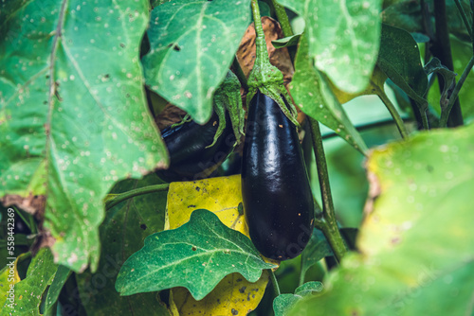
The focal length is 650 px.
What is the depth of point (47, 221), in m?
0.50
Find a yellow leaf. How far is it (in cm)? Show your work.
Position in the image: (208, 200)
Endpoints: (167, 201), (241, 201)
Apparent span = 241 - 167 = 74 px
Physical span ≈ 7.6 cm
Distance = focal length * physical span / apparent span = 650 * 7.6 / 74 = 66.8 cm
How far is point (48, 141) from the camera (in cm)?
50.7
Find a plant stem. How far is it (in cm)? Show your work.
Position in the image: (326, 196)
Endpoints: (309, 116), (337, 260)
Apparent span = sqrt((337 - 309)^2 + (260 - 116)^2) = 147 px
Physical span ≈ 14.9 cm
Distance = focal length * physical span / apparent span = 650 * 14.9 / 147 = 65.9 cm
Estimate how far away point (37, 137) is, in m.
0.51
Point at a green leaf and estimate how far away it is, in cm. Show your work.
Position in the image: (191, 258)
Endpoints: (119, 273), (254, 247)
Apparent span = sqrt((254 - 119)^2 + (273 - 247)^2) = 137 px
Physical span ≈ 12.8 cm
Distance = focal length * physical span / apparent span = 650 * 12.8 / 137 = 60.7 cm
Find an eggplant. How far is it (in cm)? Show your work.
Position in the image: (274, 182)
Endpoints: (259, 91), (285, 259)
Apparent span = sqrt((285 - 259)^2 + (259 - 91)^2) = 170 px
Physical span ≈ 15.5 cm
Distance = focal length * physical span / apparent span = 650 * 15.5 / 170 = 59.3 cm
